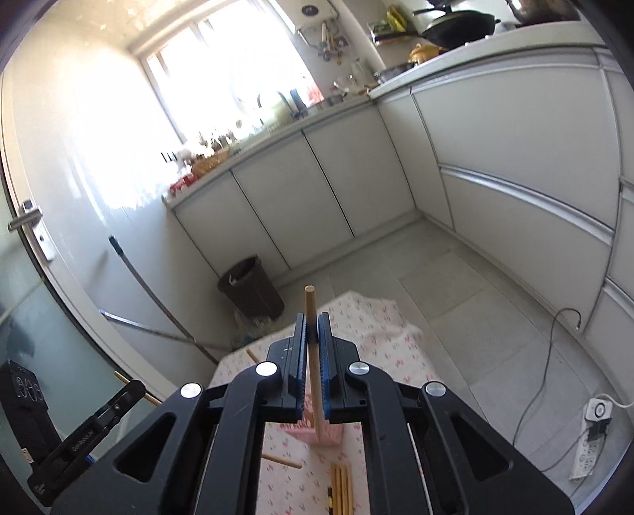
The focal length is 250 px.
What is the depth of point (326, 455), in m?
0.34
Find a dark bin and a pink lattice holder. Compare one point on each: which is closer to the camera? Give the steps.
Dark bin: pixel (245, 283), depth ~ 108.1 cm
Pink lattice holder: pixel (304, 432), depth ~ 30.5 cm
Compare the depths: 30.5 < 108.1
Answer: pink lattice holder
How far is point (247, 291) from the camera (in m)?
1.10
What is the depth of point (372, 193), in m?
1.24
